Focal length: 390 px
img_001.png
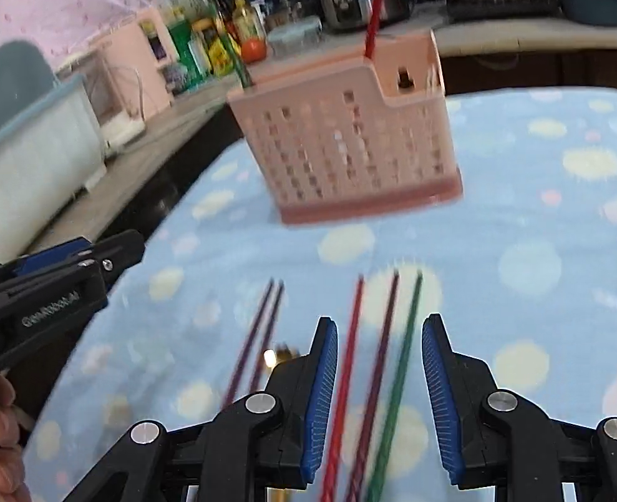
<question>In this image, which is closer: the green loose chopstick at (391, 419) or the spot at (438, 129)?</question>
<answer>the green loose chopstick at (391, 419)</answer>
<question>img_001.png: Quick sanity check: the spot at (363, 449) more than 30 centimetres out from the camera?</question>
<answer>no</answer>
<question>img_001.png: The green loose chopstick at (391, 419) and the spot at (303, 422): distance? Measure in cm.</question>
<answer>15.6 centimetres</answer>
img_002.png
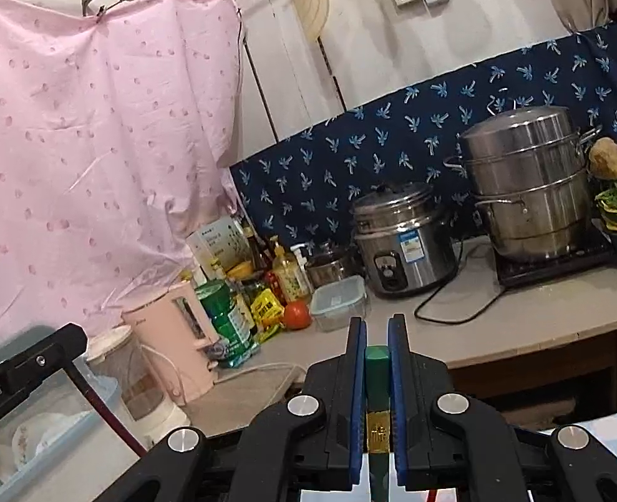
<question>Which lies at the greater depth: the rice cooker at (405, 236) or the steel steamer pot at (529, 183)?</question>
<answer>the rice cooker</answer>
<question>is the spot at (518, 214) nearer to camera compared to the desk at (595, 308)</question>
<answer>no</answer>
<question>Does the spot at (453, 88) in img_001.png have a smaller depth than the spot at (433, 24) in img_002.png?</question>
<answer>yes</answer>
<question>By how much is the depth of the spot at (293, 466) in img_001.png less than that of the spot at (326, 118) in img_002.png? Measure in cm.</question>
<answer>123.7 centimetres</answer>
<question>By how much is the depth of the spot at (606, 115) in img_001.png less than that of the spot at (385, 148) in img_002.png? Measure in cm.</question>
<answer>79.7 centimetres</answer>
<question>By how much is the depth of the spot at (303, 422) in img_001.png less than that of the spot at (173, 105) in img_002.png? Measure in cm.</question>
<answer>105.0 centimetres</answer>
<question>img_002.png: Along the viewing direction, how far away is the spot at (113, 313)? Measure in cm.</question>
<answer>87.0 centimetres</answer>
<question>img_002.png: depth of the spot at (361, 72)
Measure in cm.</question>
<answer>120.4 centimetres</answer>
